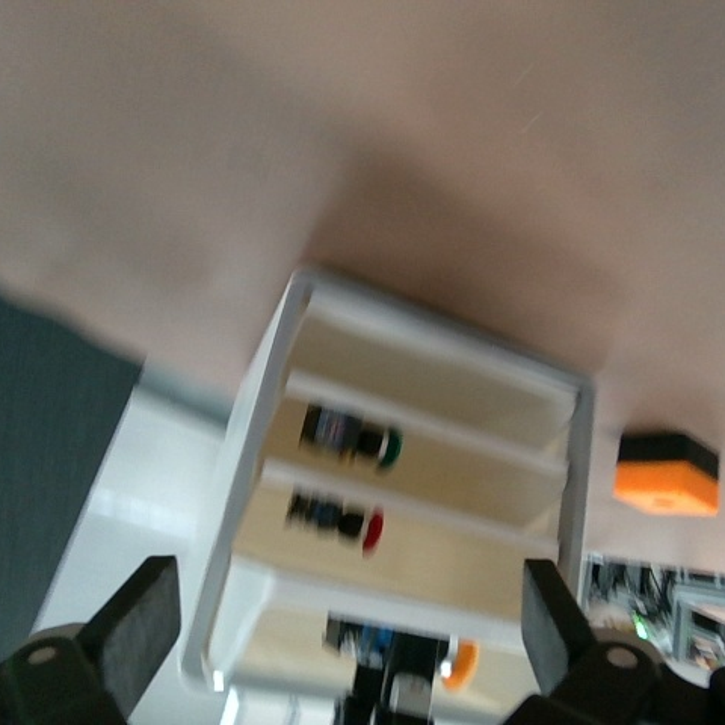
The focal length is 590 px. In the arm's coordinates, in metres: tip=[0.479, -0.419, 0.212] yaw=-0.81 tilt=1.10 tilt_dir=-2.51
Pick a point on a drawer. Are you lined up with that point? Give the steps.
Drawer: pixel (278, 665)
Spot straight below the gripper: (478, 53)
Error right in the image ≈ -0.053 m
Error up in the image ≈ -0.250 m
Image right, in the arm's axes = (cos(yaw), sin(yaw)) = (cos(-0.81), sin(-0.81)) = (0.689, -0.724)
Image up, in the arm's axes = (-sin(yaw), cos(yaw)) = (0.724, 0.689)
Move = error right · image right + error up · image up = -0.053 · (0.689, -0.724) + (-0.250) · (0.724, 0.689) = (-0.218, -0.134) m
New position = tip + move = (0.479, -0.419) + (-0.218, -0.134) = (0.261, -0.553) m
Distance to move = √((-0.218)² + (-0.134)²) = 0.256 m
Lined up (within 0.02 m)? 0.256 ≥ 0.02, so no
